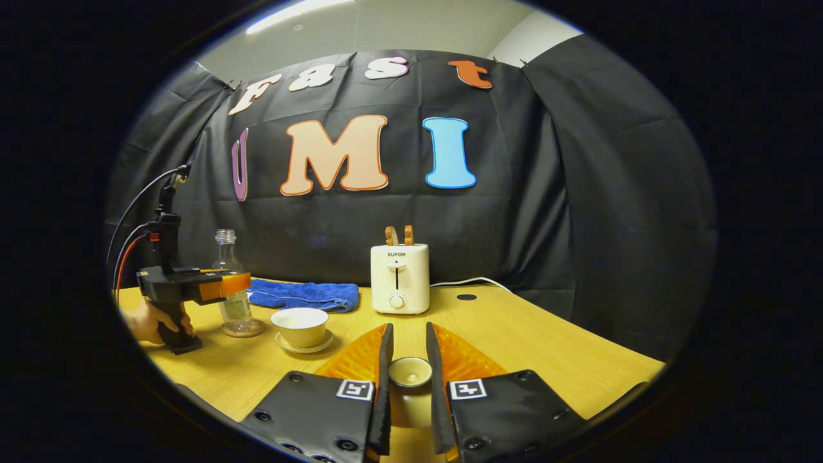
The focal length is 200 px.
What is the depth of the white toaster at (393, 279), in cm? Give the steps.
Real size ≈ 12.8 cm
Edges: (371, 280), (429, 278)
Size in the image = √((429 − 371)² + (280 − 278)²) = 58 px
Distance = focal length × real size ÷ size in the image = 200 × 12.8 ÷ 58 = 44.1 cm
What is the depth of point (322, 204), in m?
0.63
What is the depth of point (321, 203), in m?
0.63
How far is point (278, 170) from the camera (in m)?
0.60
